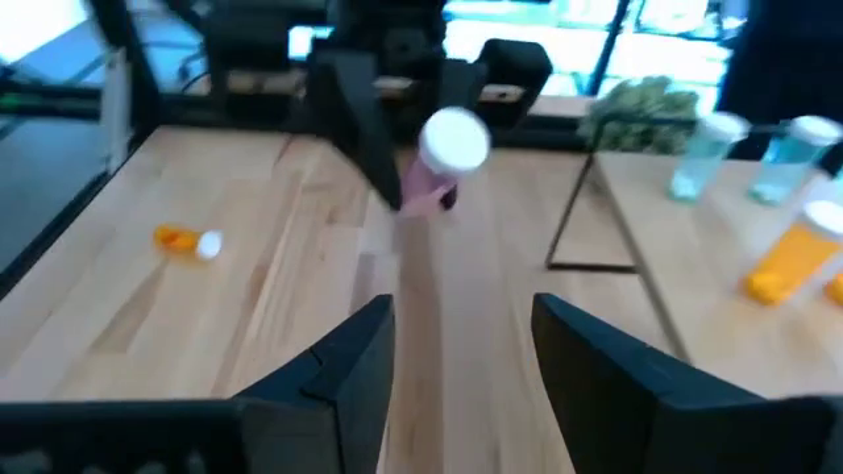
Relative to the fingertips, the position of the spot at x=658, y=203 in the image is higher.
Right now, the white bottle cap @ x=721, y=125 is 26.6 cm from the gripper tips.
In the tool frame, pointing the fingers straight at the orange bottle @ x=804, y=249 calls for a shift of 18.7 cm right and 2.9 cm down.
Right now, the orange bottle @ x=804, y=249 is 21.9 cm from the gripper tips.
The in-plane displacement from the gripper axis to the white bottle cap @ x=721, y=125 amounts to 18.1 cm right and 2.6 cm up.
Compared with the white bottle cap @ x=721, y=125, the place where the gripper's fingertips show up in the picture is lower.
